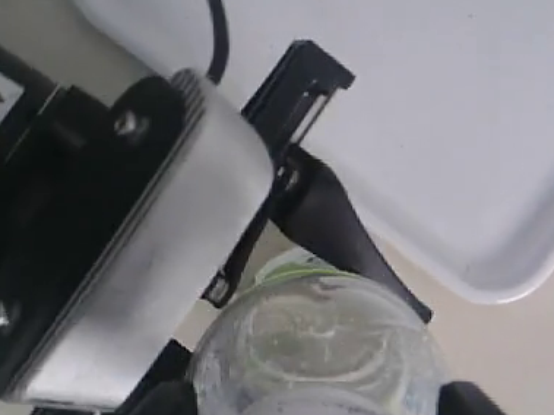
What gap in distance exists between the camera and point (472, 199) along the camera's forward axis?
0.334 meters

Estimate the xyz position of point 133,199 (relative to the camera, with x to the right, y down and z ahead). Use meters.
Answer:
(-0.027, -0.001, 0.139)

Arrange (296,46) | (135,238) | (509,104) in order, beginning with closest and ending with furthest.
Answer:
(135,238), (296,46), (509,104)

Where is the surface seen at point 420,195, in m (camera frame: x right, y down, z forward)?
(0.067, -0.006, 0.335)

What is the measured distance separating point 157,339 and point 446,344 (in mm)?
216

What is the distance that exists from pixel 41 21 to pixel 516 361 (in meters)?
0.274

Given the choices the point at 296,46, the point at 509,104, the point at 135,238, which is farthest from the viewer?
the point at 509,104

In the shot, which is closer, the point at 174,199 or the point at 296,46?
the point at 174,199

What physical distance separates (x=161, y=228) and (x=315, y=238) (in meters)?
0.087

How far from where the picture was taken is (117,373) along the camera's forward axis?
5.76 inches

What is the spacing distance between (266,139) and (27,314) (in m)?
0.099

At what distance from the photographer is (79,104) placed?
0.192 metres

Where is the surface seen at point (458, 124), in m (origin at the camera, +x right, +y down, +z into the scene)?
(0.085, -0.039, 0.335)

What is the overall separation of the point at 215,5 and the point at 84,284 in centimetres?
23.4

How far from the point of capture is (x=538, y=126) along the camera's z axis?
1.090 feet

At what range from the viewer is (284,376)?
0.480ft

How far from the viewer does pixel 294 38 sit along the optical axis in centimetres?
34.1

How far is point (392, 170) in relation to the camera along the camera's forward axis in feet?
1.104

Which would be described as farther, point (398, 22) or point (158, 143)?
point (398, 22)

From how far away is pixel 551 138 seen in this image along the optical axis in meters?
0.332

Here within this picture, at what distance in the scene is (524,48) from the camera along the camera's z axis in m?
0.334

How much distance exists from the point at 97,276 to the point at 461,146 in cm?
23.5
